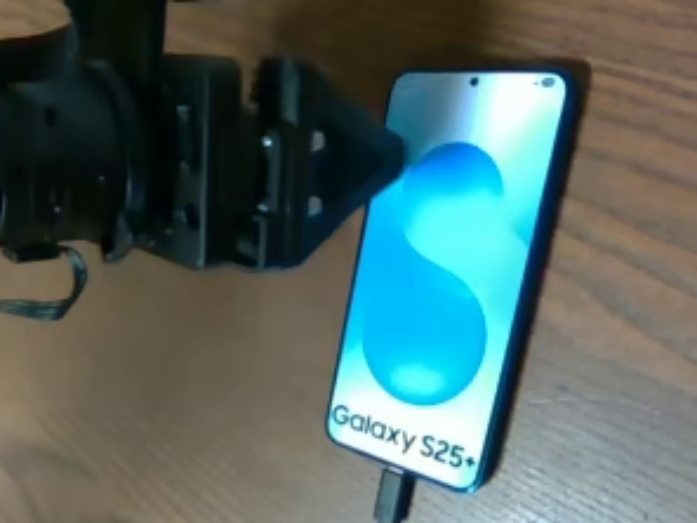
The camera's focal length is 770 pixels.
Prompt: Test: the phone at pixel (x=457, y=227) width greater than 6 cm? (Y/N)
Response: Y

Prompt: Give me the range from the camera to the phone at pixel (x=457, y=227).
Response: 29.1 cm

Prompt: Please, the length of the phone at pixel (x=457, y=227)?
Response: 15.5 cm

